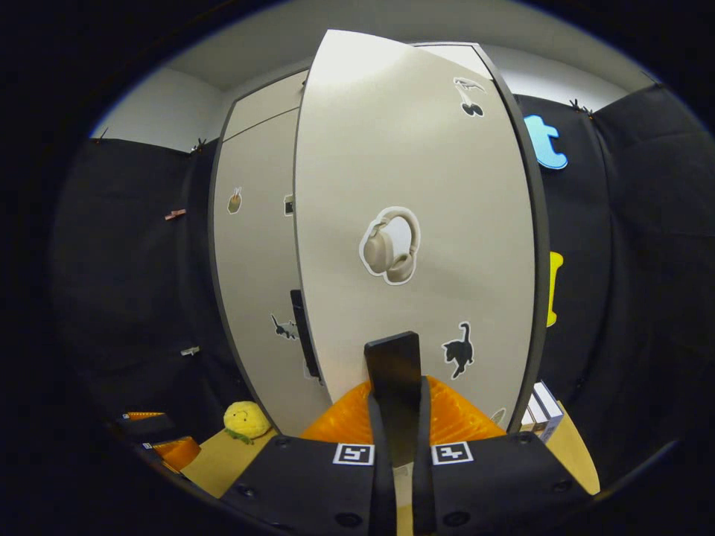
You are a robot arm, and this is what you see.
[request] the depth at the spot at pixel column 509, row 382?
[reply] 19.0 cm
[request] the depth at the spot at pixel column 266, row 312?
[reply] 34.9 cm
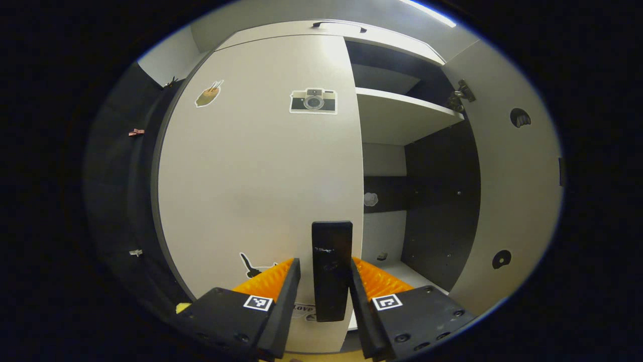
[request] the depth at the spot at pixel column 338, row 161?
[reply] 14.1 cm
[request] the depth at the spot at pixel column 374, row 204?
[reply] 41.3 cm
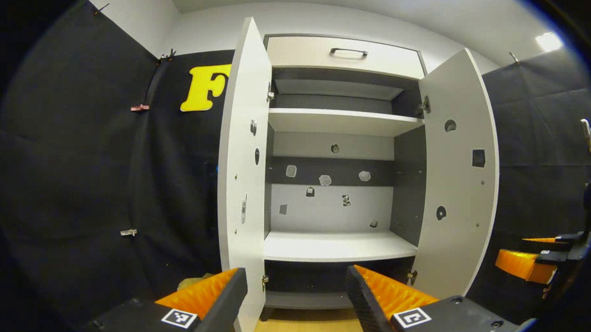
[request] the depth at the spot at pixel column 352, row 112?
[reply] 50.7 cm
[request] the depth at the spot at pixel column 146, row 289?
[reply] 71.8 cm
